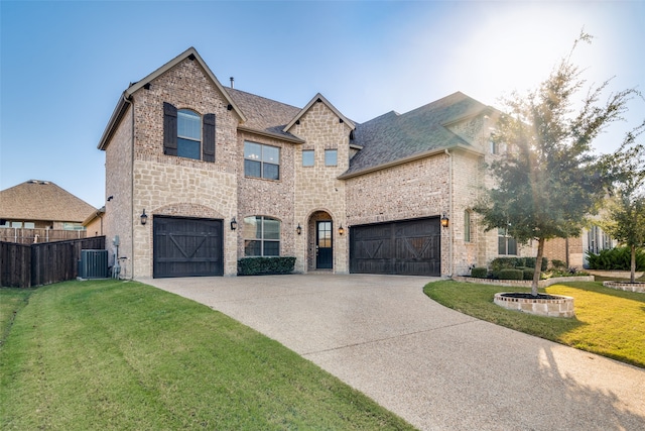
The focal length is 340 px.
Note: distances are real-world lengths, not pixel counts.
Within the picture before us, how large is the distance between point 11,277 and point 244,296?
10.1 meters

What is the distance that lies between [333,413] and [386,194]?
41.6 feet

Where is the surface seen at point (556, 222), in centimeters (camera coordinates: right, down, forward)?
(533, 16, 780)

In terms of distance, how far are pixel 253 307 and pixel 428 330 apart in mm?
3521

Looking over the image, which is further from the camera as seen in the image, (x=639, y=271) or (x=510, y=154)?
(x=639, y=271)

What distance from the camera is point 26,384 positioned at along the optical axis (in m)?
4.17

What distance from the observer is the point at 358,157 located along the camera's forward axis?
17297 millimetres

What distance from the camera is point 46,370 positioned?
14.9ft

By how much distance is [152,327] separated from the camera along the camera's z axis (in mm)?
5848

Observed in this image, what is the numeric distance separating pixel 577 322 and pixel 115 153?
56.3 feet

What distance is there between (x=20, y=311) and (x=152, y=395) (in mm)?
7305

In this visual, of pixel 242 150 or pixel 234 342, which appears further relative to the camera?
pixel 242 150

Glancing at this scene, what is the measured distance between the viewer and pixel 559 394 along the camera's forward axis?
3.79 meters

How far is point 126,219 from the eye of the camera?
12711 millimetres

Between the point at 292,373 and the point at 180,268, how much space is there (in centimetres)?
1021

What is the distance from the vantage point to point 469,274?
13320 millimetres

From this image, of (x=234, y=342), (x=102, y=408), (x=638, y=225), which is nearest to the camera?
(x=102, y=408)

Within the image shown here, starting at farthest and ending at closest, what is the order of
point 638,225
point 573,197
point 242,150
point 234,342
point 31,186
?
point 31,186, point 242,150, point 638,225, point 573,197, point 234,342

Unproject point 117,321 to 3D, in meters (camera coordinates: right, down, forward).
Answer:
(-3.89, 2.01, 6.51)

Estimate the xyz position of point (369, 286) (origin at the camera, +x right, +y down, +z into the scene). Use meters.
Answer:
(1.45, 2.19, 10.63)

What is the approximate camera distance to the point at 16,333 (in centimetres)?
634

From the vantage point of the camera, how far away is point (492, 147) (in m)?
14.9

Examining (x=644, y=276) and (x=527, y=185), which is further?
(x=644, y=276)
